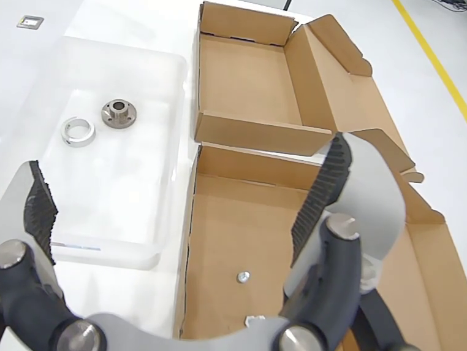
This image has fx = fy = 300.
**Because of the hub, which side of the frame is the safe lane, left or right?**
Right

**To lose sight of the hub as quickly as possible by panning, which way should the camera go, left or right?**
Right

